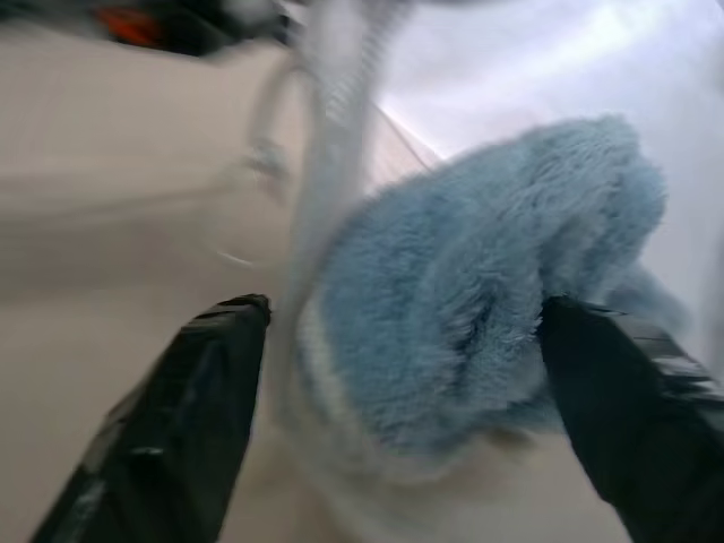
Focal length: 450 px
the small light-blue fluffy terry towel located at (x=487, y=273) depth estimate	3.2 inches.
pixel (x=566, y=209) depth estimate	3.4 inches.
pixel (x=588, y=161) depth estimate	3.5 inches.
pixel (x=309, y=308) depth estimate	3.6 inches.
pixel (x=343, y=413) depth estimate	3.5 inches.
